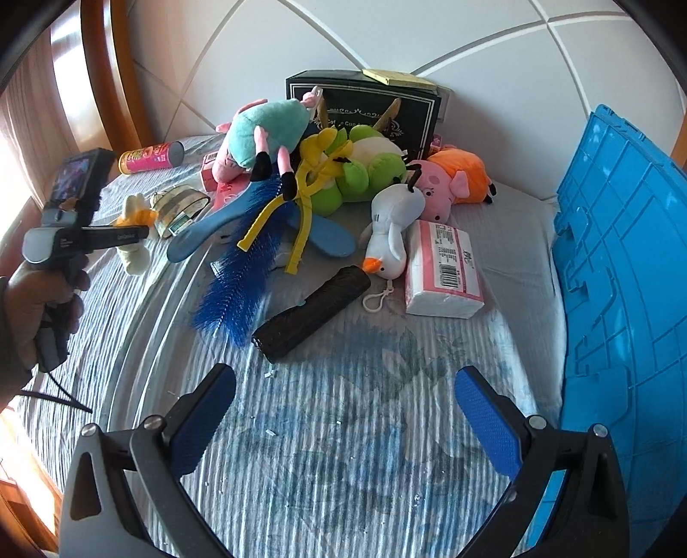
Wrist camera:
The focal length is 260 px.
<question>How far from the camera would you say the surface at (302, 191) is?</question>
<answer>Approximately 30.1cm.</answer>
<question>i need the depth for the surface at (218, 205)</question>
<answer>Close to 34.6cm.</answer>
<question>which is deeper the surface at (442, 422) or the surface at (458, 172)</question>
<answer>The surface at (458, 172), it's more distant.</answer>
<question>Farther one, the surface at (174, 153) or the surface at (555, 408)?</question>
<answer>The surface at (174, 153), it's more distant.</answer>
